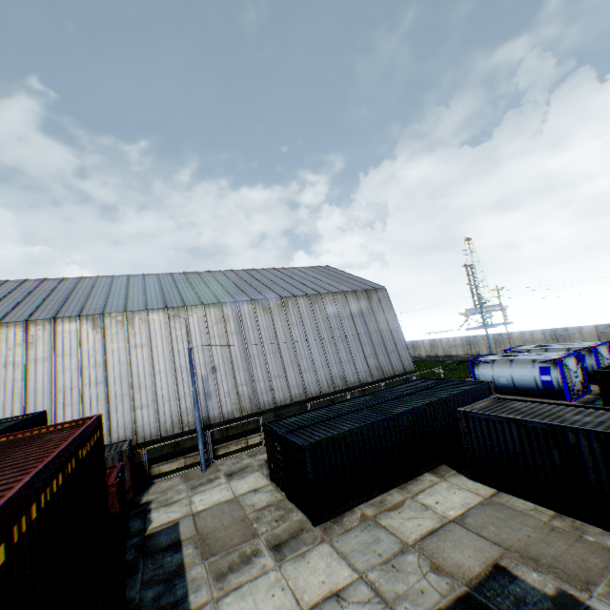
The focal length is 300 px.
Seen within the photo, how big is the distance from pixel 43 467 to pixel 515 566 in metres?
11.5

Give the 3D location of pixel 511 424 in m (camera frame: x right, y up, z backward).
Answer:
(7.75, -4.49, -11.45)

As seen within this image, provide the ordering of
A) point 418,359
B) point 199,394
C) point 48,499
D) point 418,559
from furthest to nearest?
1. point 418,359
2. point 199,394
3. point 418,559
4. point 48,499

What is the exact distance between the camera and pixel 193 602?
9055 mm

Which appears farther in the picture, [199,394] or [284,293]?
[284,293]

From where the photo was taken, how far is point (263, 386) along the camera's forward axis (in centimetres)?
2533

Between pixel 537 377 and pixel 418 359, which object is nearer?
pixel 537 377

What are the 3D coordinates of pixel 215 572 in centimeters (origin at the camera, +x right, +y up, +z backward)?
(-297, -891, -1016)

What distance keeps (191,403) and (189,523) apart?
33.5ft

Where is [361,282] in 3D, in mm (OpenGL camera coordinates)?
(6793, 2683, -36531)

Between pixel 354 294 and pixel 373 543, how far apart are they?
24605 millimetres

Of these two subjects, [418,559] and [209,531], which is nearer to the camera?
[418,559]

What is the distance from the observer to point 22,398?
1917 centimetres

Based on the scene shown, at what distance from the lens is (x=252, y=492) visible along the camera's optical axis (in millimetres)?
15352

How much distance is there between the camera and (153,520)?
14.1 meters

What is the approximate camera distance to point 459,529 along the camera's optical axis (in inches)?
405

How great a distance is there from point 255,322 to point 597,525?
22.9m

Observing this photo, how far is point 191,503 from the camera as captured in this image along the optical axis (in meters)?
15.2

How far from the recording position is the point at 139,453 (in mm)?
20500

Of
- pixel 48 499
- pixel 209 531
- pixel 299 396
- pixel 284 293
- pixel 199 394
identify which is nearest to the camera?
pixel 48 499

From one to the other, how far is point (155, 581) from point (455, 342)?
1839 inches

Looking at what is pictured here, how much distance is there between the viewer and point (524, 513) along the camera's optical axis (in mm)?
10547

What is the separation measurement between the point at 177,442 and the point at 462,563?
1873cm
